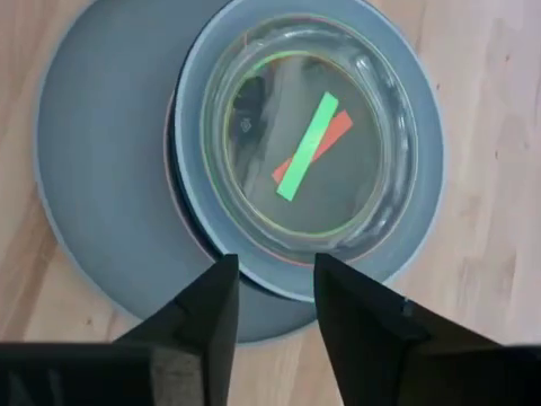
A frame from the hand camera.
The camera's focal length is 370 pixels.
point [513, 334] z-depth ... 38.6 cm
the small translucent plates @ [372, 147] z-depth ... 25.8 cm
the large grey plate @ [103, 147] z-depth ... 21.1 cm
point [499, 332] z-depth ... 37.7 cm
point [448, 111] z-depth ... 36.2 cm
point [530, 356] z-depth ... 3.8 cm
